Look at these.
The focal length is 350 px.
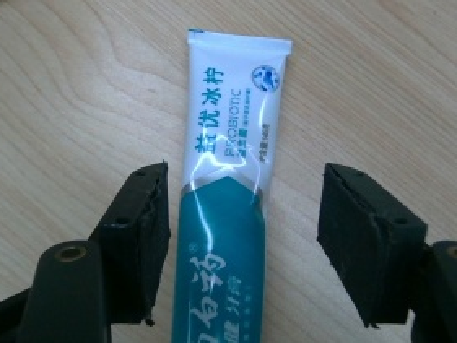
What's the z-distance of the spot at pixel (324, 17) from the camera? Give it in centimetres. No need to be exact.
17 cm.
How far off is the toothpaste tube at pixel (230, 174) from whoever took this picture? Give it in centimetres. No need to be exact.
14 cm.
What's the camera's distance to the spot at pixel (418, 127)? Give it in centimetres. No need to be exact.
16 cm.
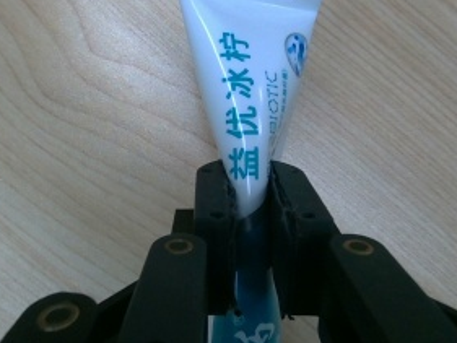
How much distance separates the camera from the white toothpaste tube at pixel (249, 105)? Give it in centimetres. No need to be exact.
8 cm.
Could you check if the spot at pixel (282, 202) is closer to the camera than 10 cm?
Yep.
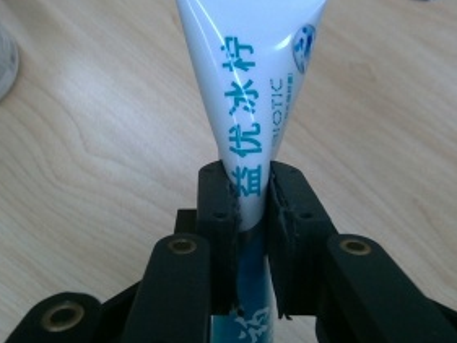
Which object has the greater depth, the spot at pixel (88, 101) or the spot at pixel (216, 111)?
The spot at pixel (88, 101).
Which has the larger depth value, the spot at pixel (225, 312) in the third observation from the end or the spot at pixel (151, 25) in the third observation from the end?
The spot at pixel (151, 25) in the third observation from the end.
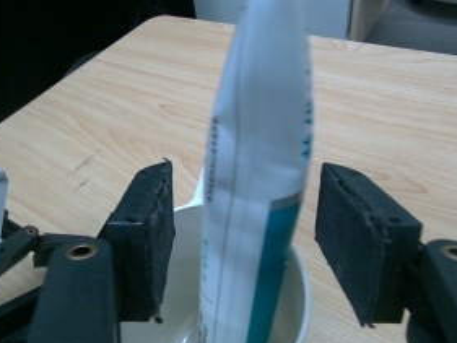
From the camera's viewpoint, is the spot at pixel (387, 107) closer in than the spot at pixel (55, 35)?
Yep.
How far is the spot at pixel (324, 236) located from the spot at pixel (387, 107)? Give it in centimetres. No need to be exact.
26 cm.
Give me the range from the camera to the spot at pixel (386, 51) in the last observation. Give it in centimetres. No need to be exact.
38 cm.
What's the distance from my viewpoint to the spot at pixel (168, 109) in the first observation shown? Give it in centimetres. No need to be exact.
16 cm.
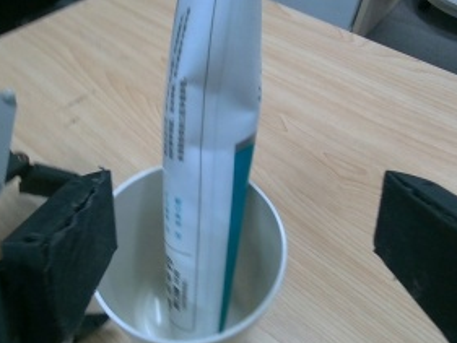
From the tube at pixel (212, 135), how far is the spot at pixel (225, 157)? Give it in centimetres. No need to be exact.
1 cm.
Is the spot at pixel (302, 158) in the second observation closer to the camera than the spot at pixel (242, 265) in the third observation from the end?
Nope.
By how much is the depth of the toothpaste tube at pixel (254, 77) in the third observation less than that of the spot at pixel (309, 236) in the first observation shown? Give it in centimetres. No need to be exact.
7 cm.
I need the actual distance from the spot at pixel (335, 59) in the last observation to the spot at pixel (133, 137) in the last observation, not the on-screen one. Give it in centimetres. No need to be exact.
23 cm.
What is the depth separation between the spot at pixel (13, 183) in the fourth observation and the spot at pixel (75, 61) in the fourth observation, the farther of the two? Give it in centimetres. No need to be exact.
126 cm.
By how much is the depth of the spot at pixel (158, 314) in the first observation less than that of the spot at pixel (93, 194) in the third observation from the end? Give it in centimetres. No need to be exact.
7 cm.
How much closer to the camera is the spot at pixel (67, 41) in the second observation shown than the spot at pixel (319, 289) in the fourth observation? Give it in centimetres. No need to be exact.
8 cm.
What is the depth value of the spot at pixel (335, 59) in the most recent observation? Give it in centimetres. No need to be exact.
38 cm.
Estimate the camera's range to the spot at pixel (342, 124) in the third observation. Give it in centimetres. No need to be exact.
24 cm.
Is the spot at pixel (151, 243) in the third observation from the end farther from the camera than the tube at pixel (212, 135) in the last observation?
Yep.
